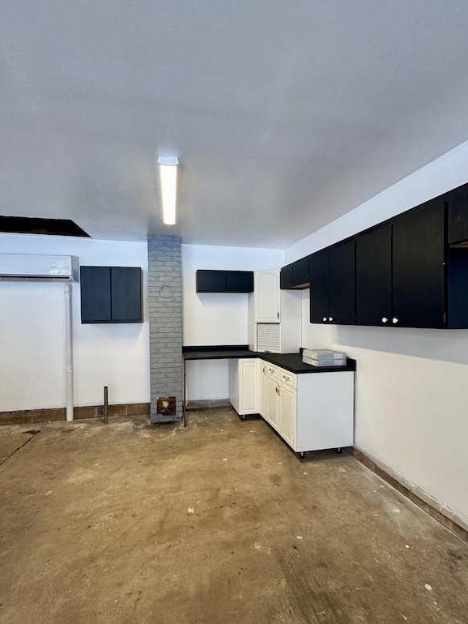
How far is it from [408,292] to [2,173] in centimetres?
340

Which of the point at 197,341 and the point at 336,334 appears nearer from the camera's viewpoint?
the point at 336,334

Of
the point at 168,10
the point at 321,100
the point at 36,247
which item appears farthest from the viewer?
the point at 36,247

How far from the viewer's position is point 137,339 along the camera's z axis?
427 centimetres

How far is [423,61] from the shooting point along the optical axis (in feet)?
4.35

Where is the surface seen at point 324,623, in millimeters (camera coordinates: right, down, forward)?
(453, 1568, 1286)

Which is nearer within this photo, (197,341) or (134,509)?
(134,509)

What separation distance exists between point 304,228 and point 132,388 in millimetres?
3545

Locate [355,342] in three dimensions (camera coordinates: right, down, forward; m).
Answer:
(1.33, 0.34, 2.96)

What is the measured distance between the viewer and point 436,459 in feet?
6.61

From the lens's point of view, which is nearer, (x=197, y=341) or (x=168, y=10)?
(x=168, y=10)

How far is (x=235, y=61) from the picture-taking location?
1.31m

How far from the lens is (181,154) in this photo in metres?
2.03

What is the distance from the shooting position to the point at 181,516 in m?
2.01

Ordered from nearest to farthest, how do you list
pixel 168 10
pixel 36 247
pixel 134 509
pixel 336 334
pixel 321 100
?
pixel 168 10, pixel 321 100, pixel 134 509, pixel 336 334, pixel 36 247

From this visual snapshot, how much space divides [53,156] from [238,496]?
3.10 metres

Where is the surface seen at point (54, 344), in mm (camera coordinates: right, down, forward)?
(-2720, 497, 4019)

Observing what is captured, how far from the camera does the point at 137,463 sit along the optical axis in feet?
9.13

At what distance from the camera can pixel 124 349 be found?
13.9 ft

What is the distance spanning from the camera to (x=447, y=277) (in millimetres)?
1706

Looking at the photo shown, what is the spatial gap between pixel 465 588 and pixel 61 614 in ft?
7.28

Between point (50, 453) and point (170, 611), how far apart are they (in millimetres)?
2439

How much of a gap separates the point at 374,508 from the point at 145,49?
3.25 m
